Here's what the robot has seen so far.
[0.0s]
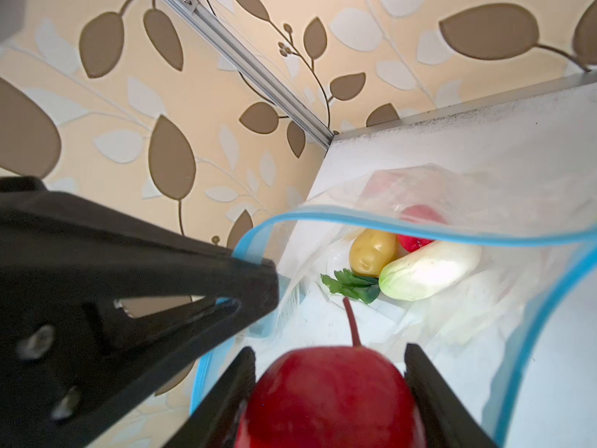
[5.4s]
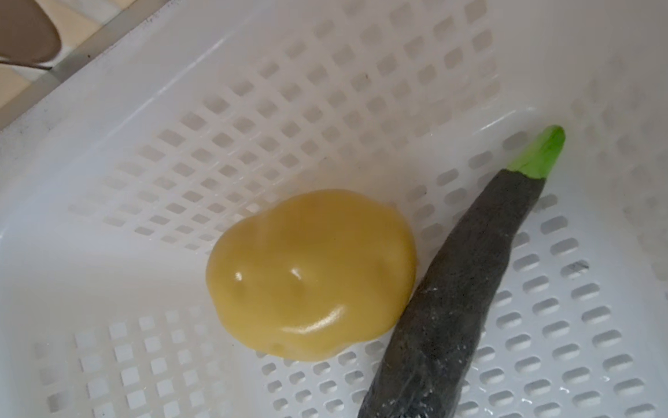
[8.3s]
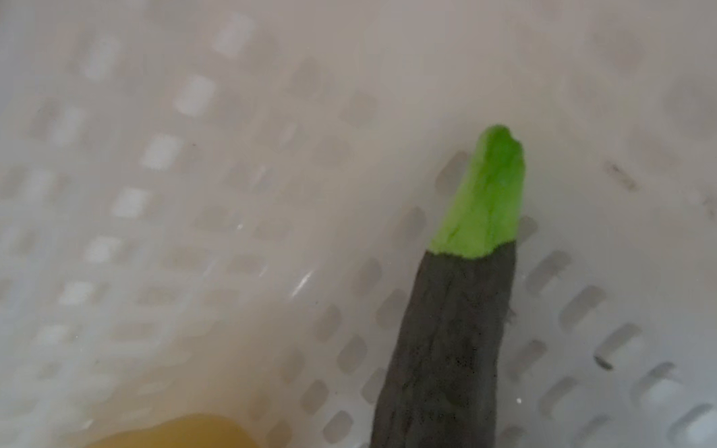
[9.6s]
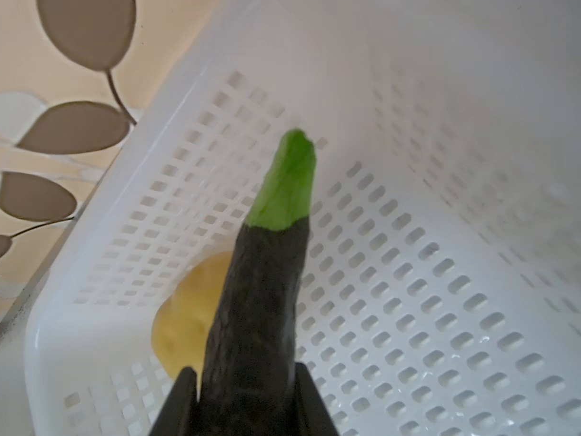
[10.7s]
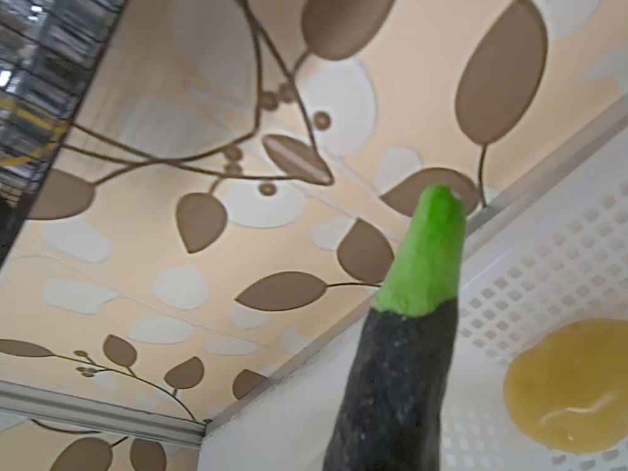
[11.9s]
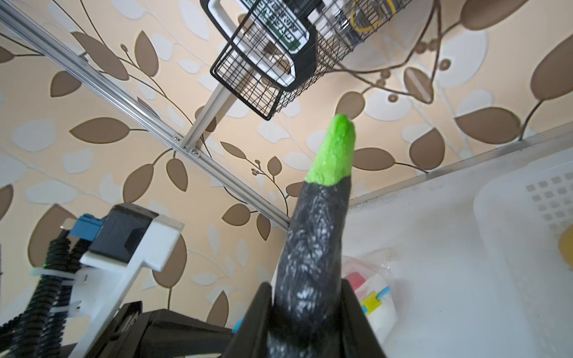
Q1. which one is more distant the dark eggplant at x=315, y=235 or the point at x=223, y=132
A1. The point at x=223, y=132

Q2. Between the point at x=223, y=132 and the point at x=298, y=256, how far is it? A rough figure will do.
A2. Approx. 0.60m

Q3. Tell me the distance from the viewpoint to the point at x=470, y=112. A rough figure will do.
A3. Approx. 0.36m

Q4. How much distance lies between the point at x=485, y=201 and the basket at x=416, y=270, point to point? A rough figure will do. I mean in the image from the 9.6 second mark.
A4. Approx. 0.06m

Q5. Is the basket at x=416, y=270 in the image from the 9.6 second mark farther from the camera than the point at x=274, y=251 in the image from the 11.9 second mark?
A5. No

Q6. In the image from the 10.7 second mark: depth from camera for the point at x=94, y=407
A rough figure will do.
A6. Approx. 0.74m

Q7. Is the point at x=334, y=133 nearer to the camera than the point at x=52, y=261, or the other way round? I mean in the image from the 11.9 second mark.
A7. The point at x=334, y=133

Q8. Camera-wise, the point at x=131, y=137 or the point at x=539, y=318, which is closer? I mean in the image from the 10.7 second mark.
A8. The point at x=539, y=318

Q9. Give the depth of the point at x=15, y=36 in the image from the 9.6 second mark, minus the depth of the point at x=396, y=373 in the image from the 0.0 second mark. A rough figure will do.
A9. 0.12m

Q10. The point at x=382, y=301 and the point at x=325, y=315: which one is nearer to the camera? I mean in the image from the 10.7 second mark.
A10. The point at x=382, y=301

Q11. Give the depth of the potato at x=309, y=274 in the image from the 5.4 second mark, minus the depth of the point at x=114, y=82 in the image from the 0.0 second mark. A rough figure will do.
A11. -0.33m

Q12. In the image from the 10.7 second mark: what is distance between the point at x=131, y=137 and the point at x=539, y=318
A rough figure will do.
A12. Approx. 0.36m

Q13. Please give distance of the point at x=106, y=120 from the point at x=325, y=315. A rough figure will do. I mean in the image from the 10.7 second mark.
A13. Approx. 0.33m

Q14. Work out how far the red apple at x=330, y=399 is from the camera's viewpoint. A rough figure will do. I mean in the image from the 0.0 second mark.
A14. Approx. 0.07m

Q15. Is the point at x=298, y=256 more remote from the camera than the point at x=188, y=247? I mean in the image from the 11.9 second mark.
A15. No

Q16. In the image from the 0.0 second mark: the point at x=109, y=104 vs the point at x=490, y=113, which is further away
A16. The point at x=109, y=104

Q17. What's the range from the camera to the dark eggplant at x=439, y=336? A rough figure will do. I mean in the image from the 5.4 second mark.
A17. Approx. 0.14m

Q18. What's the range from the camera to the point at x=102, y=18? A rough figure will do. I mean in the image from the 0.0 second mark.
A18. Approx. 0.47m

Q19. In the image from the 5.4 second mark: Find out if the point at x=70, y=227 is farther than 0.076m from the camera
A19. Yes

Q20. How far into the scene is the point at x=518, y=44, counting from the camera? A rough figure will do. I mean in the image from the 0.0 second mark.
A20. Approx. 0.28m

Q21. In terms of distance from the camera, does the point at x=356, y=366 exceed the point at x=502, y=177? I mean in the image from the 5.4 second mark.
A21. Yes

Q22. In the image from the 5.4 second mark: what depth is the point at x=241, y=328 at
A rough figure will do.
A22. Approx. 0.16m

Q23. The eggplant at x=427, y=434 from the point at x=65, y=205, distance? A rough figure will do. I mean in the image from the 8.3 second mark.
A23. Approx. 0.07m

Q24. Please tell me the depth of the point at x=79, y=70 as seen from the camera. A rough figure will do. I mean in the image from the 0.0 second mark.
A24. Approx. 0.46m

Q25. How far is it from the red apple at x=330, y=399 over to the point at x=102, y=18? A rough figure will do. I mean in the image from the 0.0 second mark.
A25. Approx. 0.64m

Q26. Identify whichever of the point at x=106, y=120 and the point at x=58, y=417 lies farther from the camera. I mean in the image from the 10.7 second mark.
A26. The point at x=58, y=417

